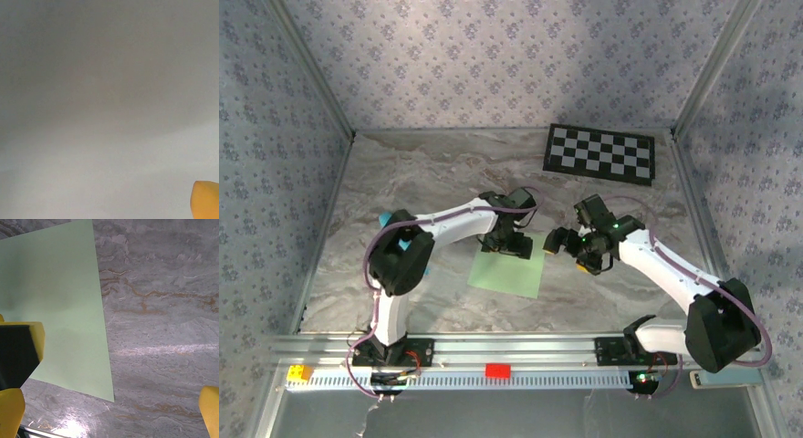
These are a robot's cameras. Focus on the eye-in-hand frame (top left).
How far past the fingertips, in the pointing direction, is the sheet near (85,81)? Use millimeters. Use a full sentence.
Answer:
The fingertips would come level with the sheet near (85,81) after a forward move of 27 mm.
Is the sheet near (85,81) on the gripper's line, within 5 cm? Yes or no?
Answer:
Yes
